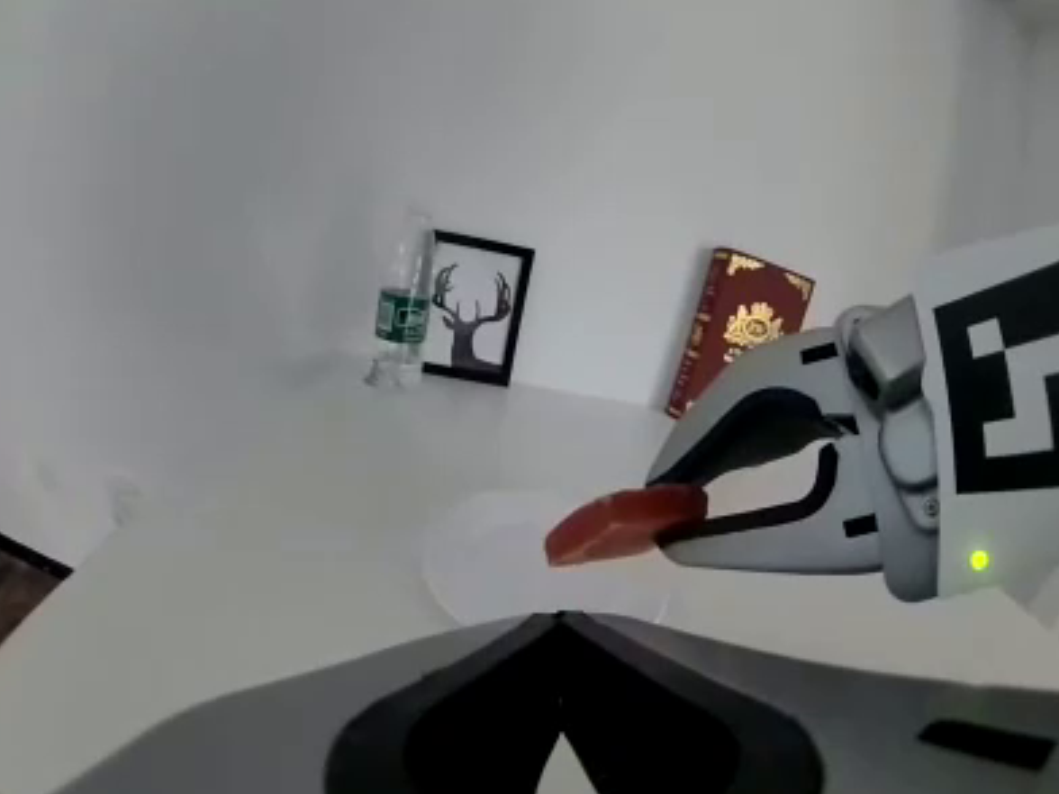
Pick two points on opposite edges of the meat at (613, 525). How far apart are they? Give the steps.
Real size ≈ 7.5 cm
Edge pixels: (547, 539), (706, 507)
Apparent size = √((706 - 547)² + (539 - 507)²) = 162 px
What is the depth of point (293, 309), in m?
0.544
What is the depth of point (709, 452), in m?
0.181
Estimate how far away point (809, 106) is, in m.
0.519
